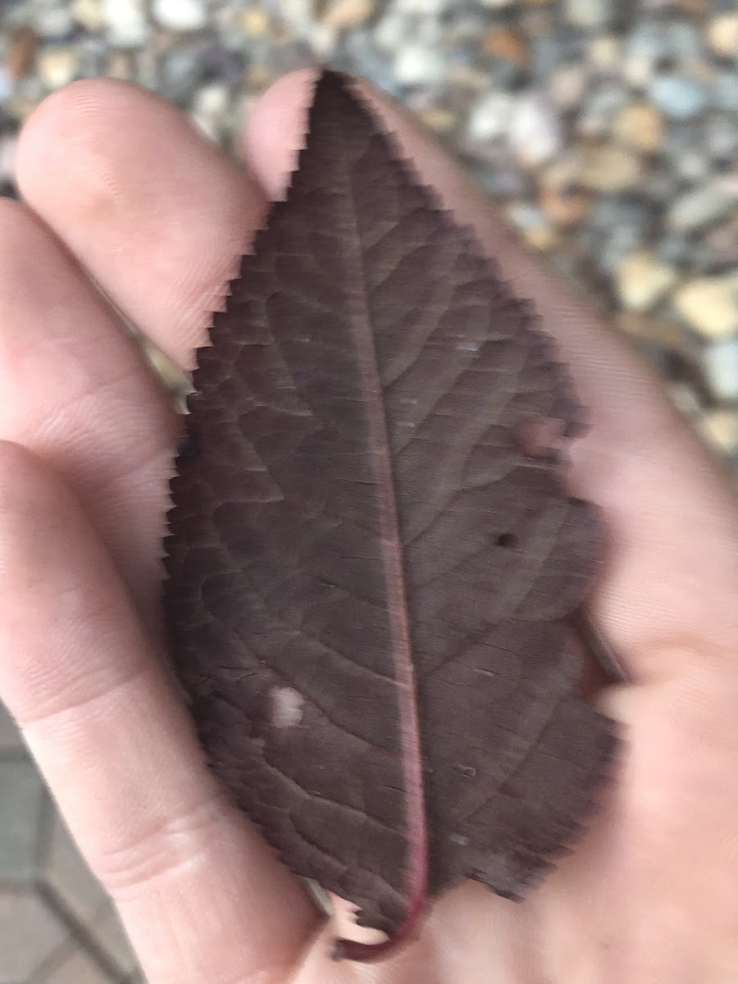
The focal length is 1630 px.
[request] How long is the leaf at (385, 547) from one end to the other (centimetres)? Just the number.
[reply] 9
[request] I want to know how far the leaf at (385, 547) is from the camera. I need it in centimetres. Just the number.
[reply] 18
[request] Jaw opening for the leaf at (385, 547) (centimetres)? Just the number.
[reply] 5
